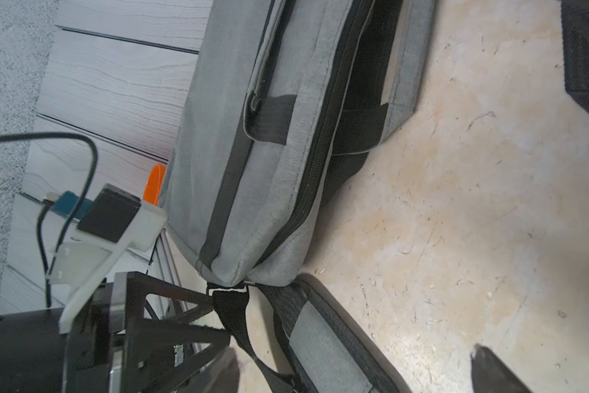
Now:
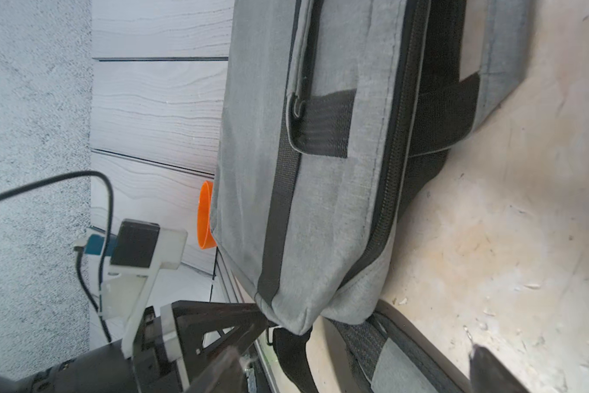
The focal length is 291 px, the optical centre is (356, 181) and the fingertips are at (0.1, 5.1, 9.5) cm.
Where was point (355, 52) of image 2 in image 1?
[302, 68]
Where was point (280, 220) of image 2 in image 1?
[228, 195]
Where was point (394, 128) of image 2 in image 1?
[321, 126]
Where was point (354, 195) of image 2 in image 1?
[287, 171]
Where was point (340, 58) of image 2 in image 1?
[292, 70]
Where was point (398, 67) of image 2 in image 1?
[328, 84]
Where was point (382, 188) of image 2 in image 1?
[308, 168]
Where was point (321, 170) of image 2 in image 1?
[266, 154]
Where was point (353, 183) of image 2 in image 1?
[287, 162]
